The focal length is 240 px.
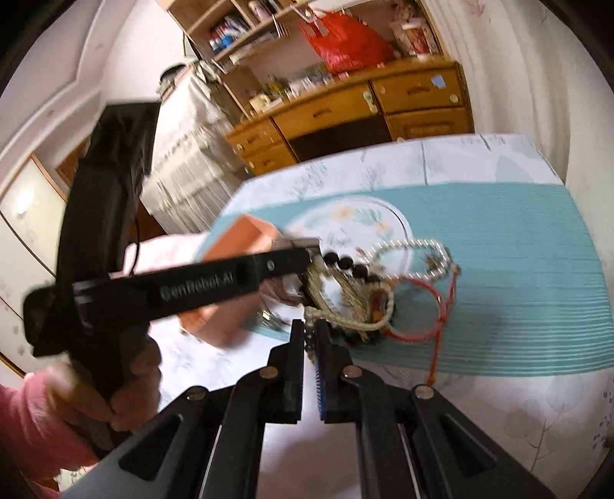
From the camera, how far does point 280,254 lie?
14.1 cm

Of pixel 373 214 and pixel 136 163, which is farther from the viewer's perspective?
pixel 373 214

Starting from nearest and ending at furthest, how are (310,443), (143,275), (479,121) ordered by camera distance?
(143,275) → (310,443) → (479,121)

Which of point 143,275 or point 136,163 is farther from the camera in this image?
point 136,163

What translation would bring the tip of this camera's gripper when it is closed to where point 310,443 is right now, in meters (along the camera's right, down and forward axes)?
(0.001, 0.112, 0.024)

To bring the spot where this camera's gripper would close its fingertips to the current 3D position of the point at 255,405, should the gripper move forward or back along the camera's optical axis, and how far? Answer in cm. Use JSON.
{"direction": "back", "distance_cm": 6.8}

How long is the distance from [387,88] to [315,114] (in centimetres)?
33.2

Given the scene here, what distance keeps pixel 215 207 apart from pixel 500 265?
5.344 ft

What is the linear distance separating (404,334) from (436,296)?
4.4cm

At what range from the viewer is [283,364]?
8.7 cm

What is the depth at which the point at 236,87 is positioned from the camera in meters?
1.088

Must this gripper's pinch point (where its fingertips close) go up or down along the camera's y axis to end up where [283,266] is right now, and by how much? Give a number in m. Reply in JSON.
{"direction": "up", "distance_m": 0.035}

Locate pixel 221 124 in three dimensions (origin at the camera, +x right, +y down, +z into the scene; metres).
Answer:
(-0.528, -0.850, 1.179)

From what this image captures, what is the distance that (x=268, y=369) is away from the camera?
0.263ft

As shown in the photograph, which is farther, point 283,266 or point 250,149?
point 250,149

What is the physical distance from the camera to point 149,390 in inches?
3.72

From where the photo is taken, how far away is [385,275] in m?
0.222

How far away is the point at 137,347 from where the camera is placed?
9.2 centimetres

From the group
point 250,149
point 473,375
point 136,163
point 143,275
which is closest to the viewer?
point 143,275

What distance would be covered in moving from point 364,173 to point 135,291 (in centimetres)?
35.5

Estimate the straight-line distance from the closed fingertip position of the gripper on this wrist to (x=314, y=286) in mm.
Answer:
35

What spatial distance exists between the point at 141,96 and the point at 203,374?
253.5 cm

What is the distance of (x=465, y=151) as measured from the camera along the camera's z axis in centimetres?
26.6

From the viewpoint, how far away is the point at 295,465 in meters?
0.144

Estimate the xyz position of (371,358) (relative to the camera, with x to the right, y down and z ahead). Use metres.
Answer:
(0.052, 0.078, 0.179)

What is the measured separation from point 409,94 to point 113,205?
3.036ft

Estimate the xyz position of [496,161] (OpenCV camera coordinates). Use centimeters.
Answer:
(26.5, -14.5, 22.6)
